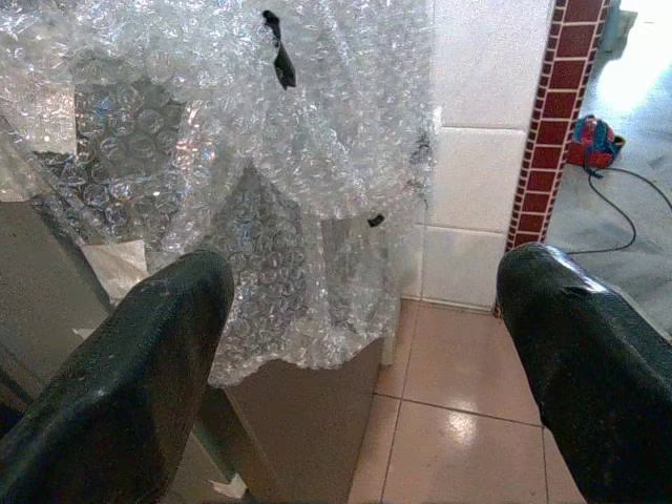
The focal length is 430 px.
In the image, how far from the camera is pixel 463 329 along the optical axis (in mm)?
1032

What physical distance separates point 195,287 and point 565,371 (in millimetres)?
67

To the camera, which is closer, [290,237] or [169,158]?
[169,158]

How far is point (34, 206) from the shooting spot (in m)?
0.224

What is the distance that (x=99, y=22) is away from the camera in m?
0.157

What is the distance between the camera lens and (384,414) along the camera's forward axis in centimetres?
91.1

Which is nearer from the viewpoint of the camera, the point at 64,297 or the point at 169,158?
the point at 169,158

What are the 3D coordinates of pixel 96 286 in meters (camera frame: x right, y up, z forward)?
(-0.149, -0.021, 0.265)

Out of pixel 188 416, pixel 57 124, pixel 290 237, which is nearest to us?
pixel 188 416

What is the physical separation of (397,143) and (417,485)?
0.734 m

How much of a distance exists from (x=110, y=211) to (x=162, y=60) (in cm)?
7.2

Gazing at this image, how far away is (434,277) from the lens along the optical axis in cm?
105.5

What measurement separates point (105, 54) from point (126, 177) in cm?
5.2

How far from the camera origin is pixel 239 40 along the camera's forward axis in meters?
0.188

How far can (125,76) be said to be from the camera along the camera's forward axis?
0.538 ft

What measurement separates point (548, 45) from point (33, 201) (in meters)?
0.735

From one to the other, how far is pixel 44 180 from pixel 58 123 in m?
0.034

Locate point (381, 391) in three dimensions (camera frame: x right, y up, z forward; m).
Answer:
(0.097, -0.306, 0.942)

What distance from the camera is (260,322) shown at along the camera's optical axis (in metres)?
0.272

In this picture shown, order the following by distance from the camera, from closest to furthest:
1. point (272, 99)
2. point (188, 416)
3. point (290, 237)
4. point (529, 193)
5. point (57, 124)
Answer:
point (188, 416) → point (57, 124) → point (272, 99) → point (290, 237) → point (529, 193)

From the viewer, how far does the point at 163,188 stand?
0.196m

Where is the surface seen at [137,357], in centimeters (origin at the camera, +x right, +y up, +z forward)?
(-2.8, -1.5, 6.1)
